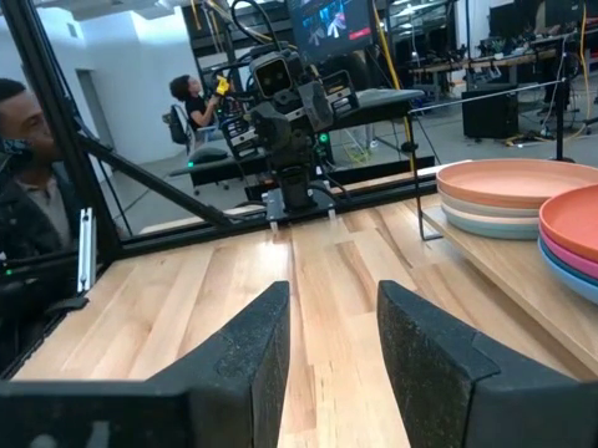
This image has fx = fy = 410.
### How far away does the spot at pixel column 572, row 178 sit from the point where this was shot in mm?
That's 491 mm.

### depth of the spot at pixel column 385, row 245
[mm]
The depth is 580 mm.

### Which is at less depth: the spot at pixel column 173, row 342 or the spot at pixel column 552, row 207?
The spot at pixel column 552, row 207, I think.

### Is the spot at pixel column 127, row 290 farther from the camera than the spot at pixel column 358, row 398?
Yes

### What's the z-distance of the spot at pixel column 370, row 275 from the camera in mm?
Its depth is about 512 mm.

